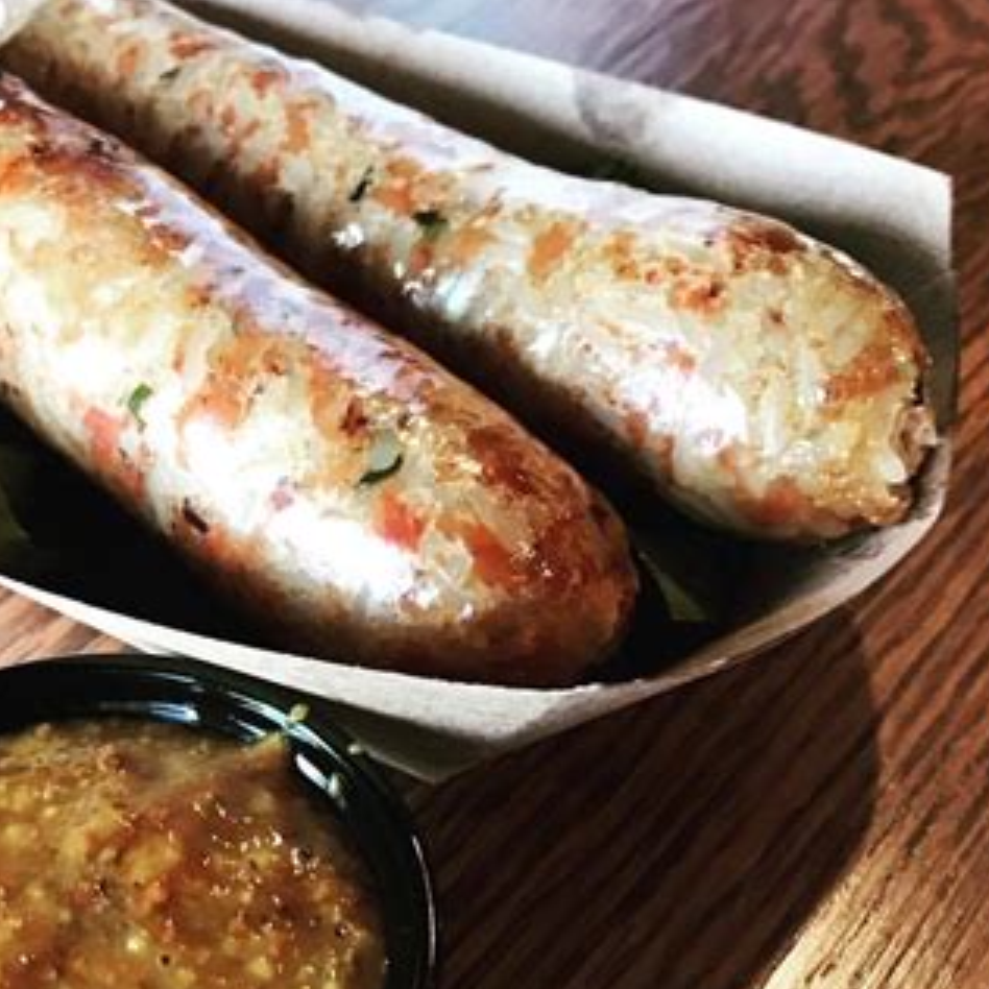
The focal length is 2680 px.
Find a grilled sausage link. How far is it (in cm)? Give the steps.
Position in the image: (533, 270)
Edges: (26, 26), (915, 464)
Apparent size = sqrt((915 - 26)^2 + (464 - 26)^2) = 991 px
Actual size ≈ 12.0 cm
Distance from the camera = focal length * actual size / apparent size = 2680 * 12.0 / 991 = 32.5 cm
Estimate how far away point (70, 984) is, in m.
0.27
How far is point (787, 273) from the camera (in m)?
0.31
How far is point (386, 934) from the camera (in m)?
0.27
